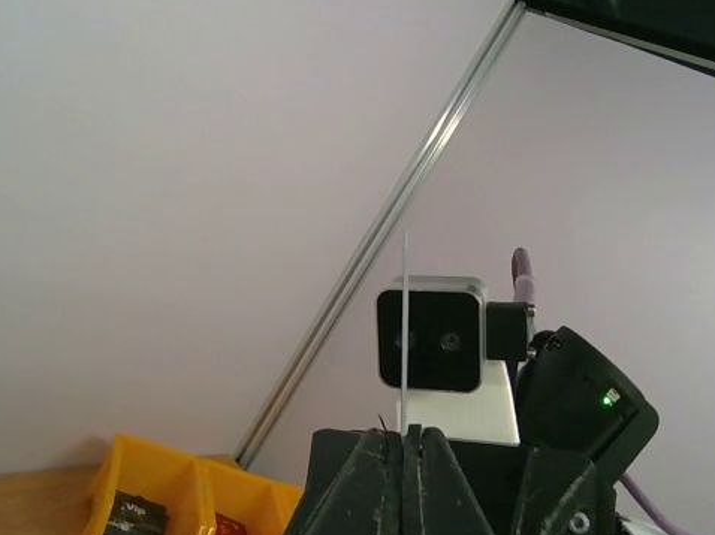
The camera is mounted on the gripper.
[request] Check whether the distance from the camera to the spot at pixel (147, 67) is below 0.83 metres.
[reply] yes
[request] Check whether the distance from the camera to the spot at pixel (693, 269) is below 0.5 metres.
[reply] no
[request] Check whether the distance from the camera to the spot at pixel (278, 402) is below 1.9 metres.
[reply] yes
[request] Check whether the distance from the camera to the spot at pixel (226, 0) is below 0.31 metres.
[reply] no
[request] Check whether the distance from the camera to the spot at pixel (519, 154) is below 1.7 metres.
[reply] yes
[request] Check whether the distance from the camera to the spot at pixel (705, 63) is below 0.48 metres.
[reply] no
